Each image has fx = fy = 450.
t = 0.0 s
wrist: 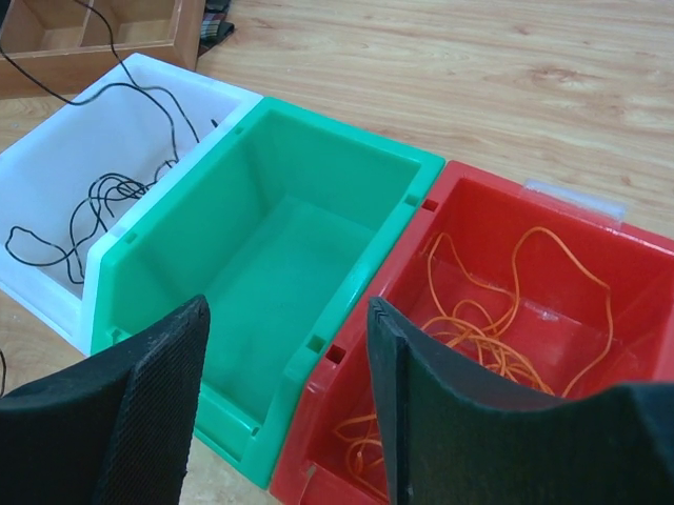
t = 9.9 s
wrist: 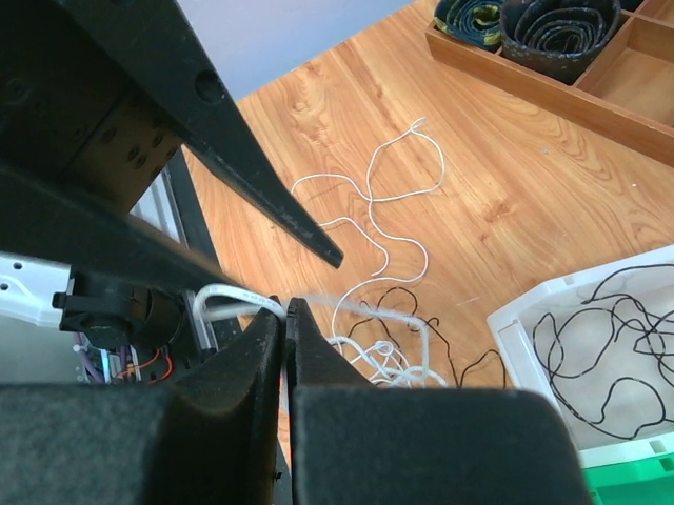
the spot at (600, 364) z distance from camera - 373 millimeters
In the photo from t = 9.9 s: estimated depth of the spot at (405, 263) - 452 millimeters
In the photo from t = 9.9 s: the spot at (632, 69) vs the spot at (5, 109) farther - The spot at (632, 69)
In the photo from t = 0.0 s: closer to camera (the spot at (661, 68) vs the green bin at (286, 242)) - The green bin at (286, 242)
